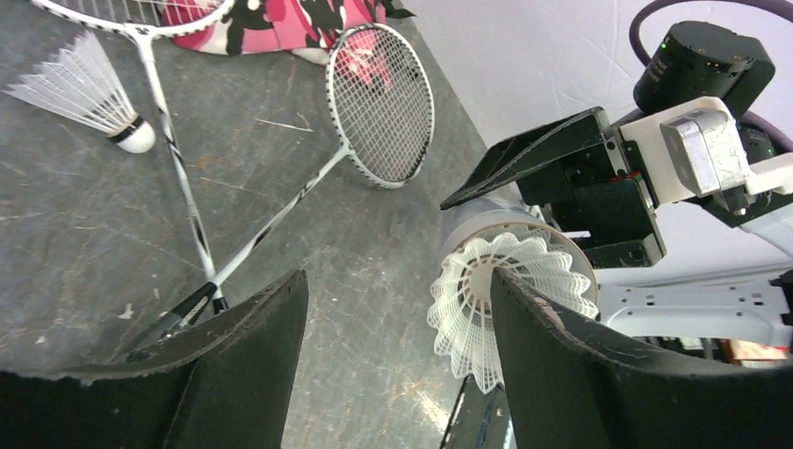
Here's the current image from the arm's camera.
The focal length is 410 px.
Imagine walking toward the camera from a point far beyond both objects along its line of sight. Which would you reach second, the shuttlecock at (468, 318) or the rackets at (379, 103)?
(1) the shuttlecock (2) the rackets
1

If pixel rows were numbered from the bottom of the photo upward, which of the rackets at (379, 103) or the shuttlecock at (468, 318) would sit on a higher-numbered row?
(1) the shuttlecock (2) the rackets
2

